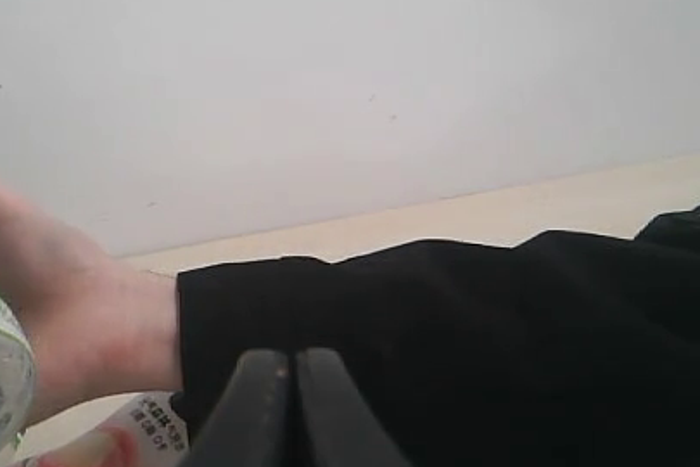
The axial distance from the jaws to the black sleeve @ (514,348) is 17.0 cm.
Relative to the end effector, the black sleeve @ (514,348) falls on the right.
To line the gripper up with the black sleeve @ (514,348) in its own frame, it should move 8.4 cm right and 9.5 cm down.
